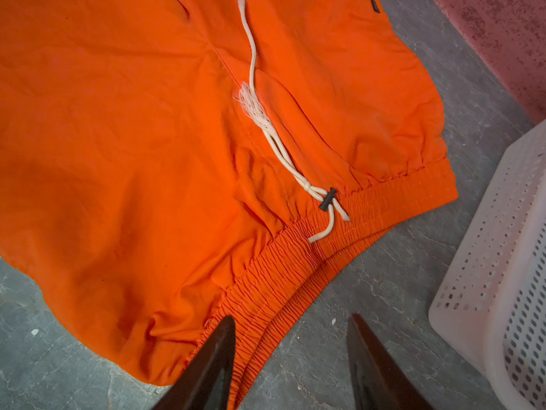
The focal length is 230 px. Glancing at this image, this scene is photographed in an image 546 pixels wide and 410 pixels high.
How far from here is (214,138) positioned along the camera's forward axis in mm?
243

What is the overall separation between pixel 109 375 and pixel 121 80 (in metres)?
0.258

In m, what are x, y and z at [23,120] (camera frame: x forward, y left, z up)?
(0.226, 0.230, 0.074)

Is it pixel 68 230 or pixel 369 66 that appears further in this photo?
pixel 369 66

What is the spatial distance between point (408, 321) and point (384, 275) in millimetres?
54

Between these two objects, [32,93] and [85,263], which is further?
[32,93]

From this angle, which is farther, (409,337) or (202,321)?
(409,337)

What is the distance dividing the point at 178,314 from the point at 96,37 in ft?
0.912

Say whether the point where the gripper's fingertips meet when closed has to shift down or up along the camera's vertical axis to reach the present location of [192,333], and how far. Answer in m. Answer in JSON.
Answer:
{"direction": "down", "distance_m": 0.053}

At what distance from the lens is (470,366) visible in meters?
0.250

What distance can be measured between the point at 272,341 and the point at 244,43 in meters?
0.305

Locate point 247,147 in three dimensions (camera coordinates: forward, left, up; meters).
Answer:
(0.247, 0.027, 0.058)

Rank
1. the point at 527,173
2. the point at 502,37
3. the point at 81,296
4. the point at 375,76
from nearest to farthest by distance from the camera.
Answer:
the point at 81,296, the point at 527,173, the point at 375,76, the point at 502,37

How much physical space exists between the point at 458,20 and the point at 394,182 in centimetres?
32.8

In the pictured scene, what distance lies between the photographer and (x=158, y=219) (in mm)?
226

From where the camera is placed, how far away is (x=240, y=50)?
264mm

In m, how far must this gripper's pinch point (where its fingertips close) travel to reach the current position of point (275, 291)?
0.116

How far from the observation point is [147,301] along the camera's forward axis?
0.689 ft

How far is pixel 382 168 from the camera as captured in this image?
0.858 feet

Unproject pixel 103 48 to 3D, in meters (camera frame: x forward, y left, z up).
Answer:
(0.249, 0.178, 0.154)

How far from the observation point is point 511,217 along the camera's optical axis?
0.209 metres

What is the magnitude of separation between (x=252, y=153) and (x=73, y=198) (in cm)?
16.3

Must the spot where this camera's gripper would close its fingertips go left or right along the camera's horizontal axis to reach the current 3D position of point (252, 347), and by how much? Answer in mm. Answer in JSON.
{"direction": "left", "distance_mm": 23}

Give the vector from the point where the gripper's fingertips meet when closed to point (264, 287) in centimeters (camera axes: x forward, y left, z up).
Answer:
(11.5, 1.2, -2.1)

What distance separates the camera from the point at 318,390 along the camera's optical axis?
0.738 feet

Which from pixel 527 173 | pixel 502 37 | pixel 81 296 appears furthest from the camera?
pixel 502 37

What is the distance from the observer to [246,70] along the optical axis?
0.828ft
